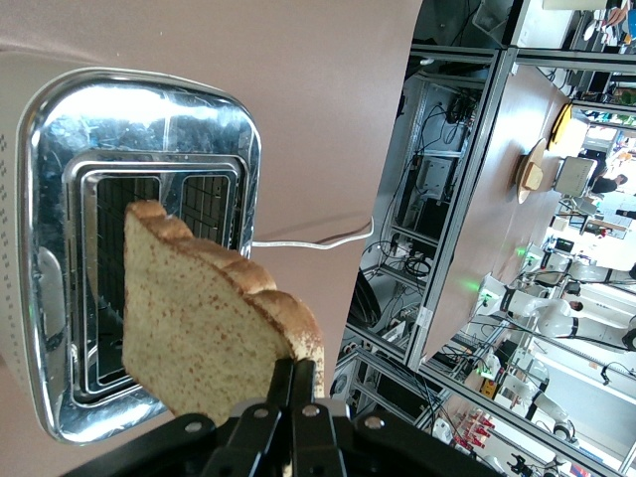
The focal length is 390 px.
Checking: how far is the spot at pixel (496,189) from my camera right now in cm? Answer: 144.7 centimetres.
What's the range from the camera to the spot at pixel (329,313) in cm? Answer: 80.6 centimetres.
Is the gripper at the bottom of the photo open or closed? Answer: The gripper is closed on a slice of bread.
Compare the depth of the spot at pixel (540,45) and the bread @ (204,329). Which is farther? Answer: The spot at pixel (540,45).
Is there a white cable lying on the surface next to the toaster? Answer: Yes, a white cable lies on the surface next to the toaster.
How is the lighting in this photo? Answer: Bright indoor lighting
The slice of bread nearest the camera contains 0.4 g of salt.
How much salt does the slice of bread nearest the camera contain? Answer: The slice of bread nearest the camera contains 0.4 g of salt.
